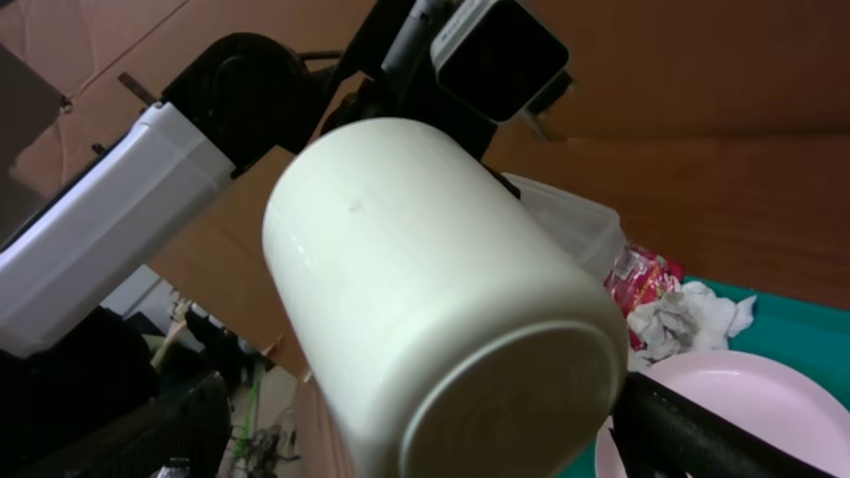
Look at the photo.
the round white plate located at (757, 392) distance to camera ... 348 mm
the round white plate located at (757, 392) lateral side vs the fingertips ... right
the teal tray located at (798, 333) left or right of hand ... right
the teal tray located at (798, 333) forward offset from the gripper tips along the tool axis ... 226 mm
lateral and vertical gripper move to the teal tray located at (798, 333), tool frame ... right by 319 mm; down by 154 mm
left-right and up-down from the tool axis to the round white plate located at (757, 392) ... right by 273 mm; down by 188 mm
